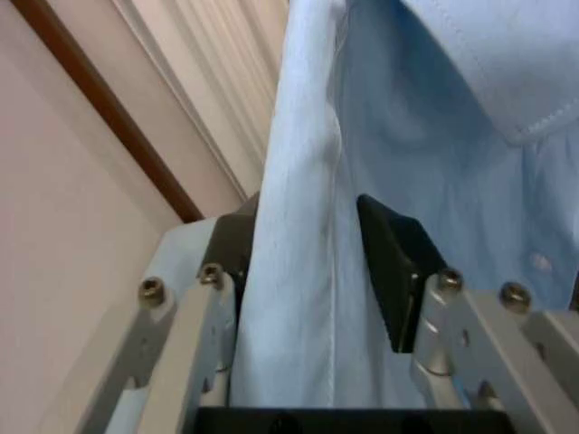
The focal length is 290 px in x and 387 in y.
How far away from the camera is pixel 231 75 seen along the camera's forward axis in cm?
103.0

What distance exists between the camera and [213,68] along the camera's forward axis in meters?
1.015

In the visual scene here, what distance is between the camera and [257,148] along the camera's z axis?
1.169m
